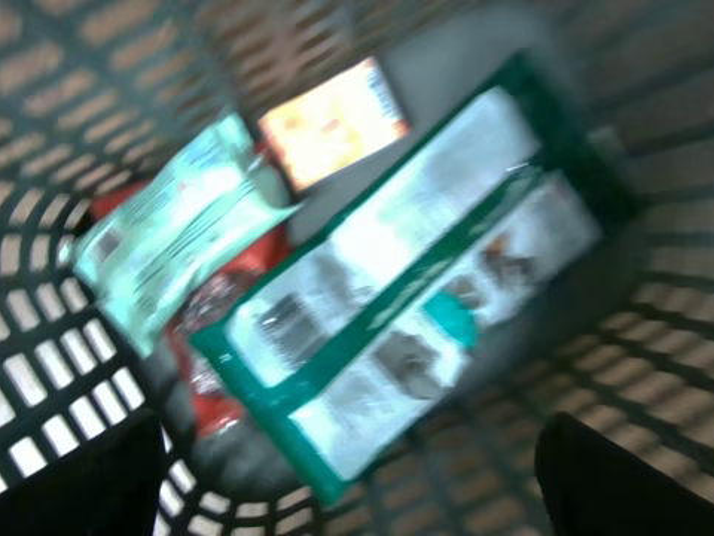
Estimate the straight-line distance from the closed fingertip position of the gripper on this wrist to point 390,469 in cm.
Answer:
22.2

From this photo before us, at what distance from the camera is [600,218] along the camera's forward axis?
0.334 meters

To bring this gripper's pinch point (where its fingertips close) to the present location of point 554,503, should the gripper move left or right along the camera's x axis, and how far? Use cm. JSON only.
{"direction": "right", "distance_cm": 3.9}

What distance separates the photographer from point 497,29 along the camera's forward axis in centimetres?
31.7

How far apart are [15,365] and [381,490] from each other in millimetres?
206

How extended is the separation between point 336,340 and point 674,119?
232 millimetres

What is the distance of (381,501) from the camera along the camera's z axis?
0.910 ft

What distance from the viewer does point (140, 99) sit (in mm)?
208

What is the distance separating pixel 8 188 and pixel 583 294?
1.130 feet

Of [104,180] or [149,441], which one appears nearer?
[149,441]

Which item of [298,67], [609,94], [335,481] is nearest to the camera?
[298,67]

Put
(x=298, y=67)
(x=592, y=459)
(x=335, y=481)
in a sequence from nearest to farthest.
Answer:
(x=592, y=459) < (x=298, y=67) < (x=335, y=481)

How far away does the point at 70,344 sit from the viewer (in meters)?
0.268

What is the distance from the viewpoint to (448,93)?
1.051ft

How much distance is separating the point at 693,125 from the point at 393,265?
0.609 feet

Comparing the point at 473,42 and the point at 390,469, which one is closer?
the point at 390,469

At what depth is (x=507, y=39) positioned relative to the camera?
0.318 meters

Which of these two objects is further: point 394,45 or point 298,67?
point 394,45

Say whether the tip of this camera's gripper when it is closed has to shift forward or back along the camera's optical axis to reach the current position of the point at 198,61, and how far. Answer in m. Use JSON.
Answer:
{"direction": "forward", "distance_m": 0.109}

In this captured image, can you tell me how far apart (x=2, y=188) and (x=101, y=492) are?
200mm

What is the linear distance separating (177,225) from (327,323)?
0.340ft

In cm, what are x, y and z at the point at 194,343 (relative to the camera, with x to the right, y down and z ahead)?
(-8.9, 4.1, 26.1)

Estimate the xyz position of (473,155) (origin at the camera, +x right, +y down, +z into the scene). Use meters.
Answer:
(0.077, -0.074, 0.320)

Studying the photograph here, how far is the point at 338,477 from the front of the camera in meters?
0.287

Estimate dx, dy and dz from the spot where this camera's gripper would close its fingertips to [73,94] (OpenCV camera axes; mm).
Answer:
(-105, -100, 86)

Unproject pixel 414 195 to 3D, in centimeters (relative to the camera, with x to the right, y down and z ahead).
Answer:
(3.8, -4.7, 31.9)

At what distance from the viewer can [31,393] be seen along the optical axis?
0.227 m
